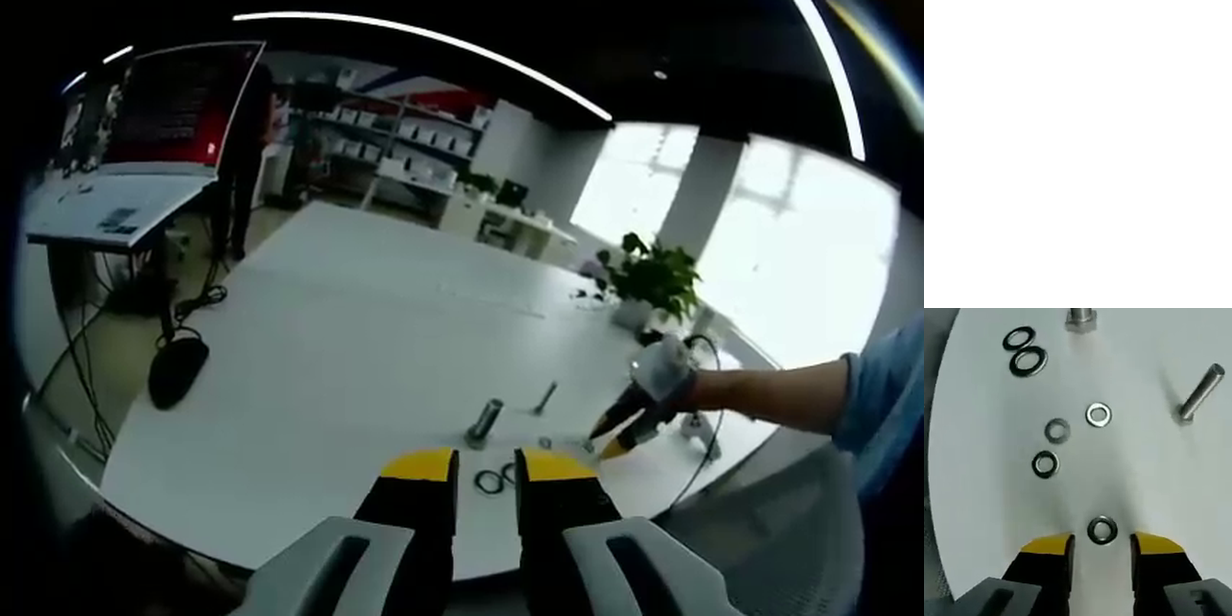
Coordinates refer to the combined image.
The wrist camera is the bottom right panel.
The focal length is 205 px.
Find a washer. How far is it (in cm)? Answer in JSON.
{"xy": [1102, 529], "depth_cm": 12.3}
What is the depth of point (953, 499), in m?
0.130
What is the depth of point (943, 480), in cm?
13.5
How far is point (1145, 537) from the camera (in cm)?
10.3
